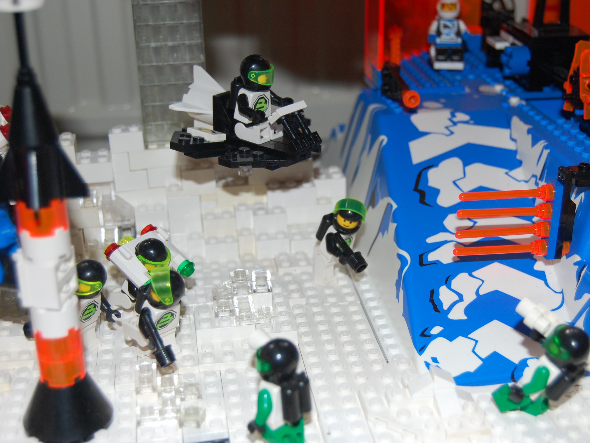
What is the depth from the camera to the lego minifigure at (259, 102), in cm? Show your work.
Opposite edges: (259, 55), (259, 143)
Actual span across the view ≈ 3.9 cm
Span in the image = 143 - 55 = 88 px
Focal length ≈ 960 px
Depth = focal length * actual span / span in the image = 960 * 3.9 / 88 = 42.5 cm
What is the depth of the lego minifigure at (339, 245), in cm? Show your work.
Opposite edges: (360, 201), (315, 282)
Actual span across the view ≈ 4.1 cm
Span in the image = sqrt((360 - 315)^2 + (282 - 201)^2) = 93 px
Depth = focal length * actual span / span in the image = 960 * 4.1 / 93 = 42.3 cm
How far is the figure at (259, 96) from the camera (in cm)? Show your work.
Opposite edges: (258, 54), (258, 144)
Actual span across the view ≈ 3.9 cm
Span in the image = 144 - 54 = 90 px
Depth = focal length * actual span / span in the image = 960 * 3.9 / 90 = 41.6 cm
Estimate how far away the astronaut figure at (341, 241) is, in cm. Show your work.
Opposite edges: (360, 201), (316, 282)
Actual span across the view ≈ 4.1 cm
Span in the image = sqrt((360 - 316)^2 + (282 - 201)^2) = 92 px
Depth = focal length * actual span / span in the image = 960 * 4.1 / 92 = 42.8 cm
